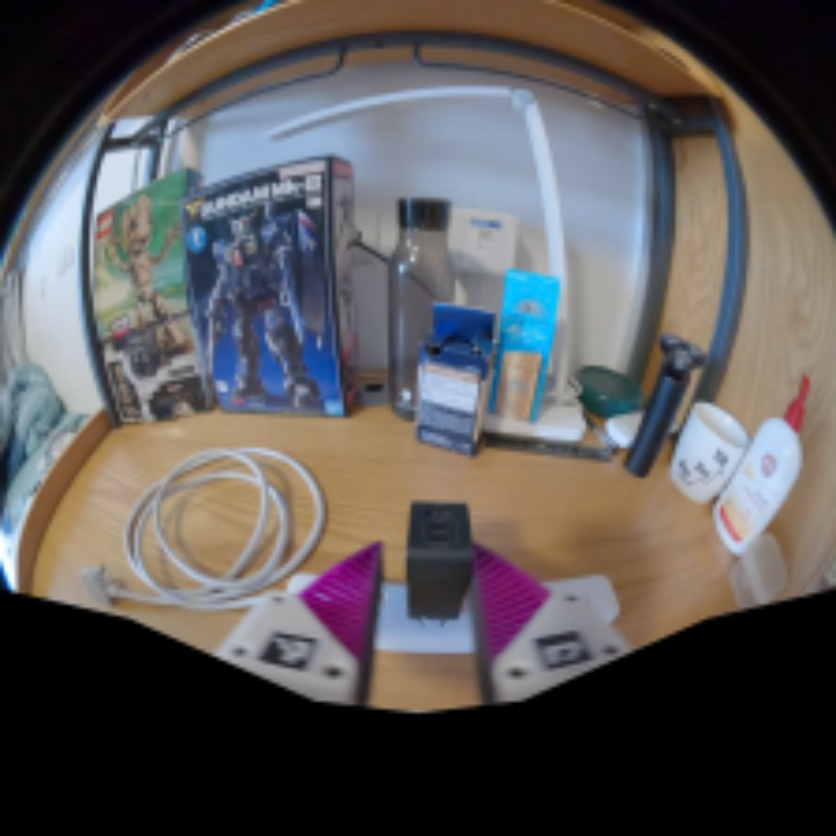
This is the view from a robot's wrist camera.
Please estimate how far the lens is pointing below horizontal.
33 degrees.

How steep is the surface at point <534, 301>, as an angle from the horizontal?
89 degrees.

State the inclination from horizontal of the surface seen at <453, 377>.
89 degrees.

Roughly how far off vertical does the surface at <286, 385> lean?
1 degree.

